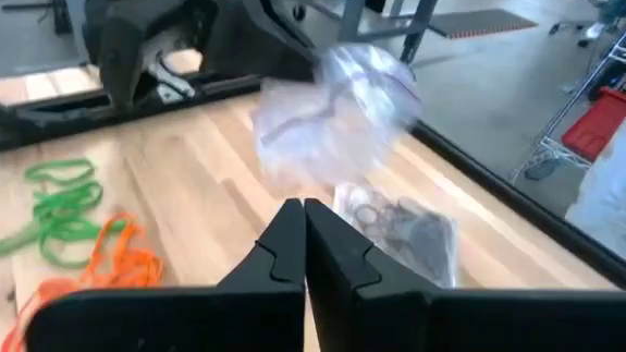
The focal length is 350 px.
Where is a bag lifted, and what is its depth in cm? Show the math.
Position in the image: (338, 113)
Edges: (315, 79), (366, 172)
Size in the image = √((366 - 315)² + (172 - 79)²) = 106 px
True size ≈ 6.3 cm
Distance = focal length · true size / size in the image = 350 · 6.3 / 106 = 20.8 cm
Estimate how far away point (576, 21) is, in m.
3.572
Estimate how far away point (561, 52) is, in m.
3.022
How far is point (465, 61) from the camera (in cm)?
262.4
